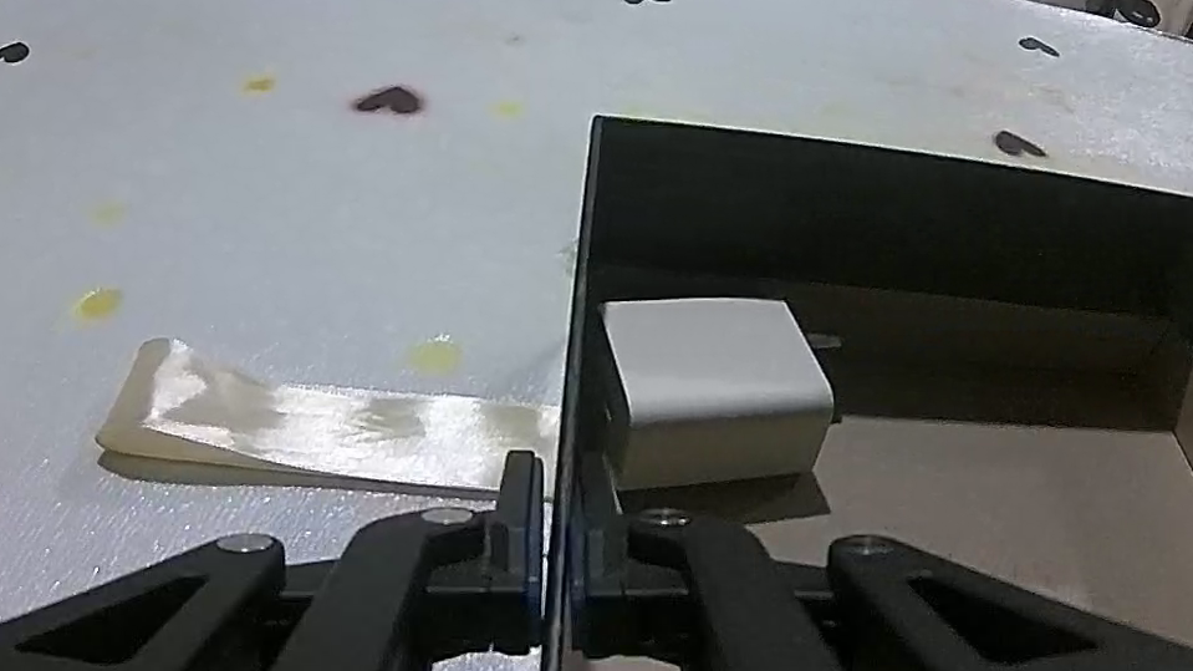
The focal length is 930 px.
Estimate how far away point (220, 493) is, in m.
0.205
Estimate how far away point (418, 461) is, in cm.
21.8
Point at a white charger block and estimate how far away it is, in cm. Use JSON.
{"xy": [722, 392], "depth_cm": 20.5}
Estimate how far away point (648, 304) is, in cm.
22.9
